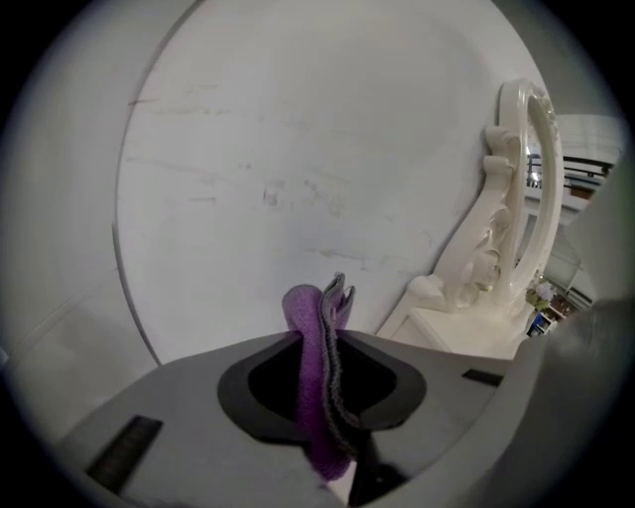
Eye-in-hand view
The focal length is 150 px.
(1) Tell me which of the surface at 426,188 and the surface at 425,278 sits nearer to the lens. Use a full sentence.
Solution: Of the surface at 425,278 and the surface at 426,188, the one nearer the lens is the surface at 426,188.
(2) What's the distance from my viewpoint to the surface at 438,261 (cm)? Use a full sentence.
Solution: The surface at 438,261 has a depth from the camera of 19.8 cm.
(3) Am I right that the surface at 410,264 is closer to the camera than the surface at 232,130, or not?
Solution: No
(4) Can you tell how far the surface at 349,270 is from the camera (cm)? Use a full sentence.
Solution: Seen from the camera, the surface at 349,270 lies at a depth of 19.0 cm.
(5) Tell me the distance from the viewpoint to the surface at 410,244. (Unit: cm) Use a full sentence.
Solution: The camera is separated from the surface at 410,244 by 18.5 cm.
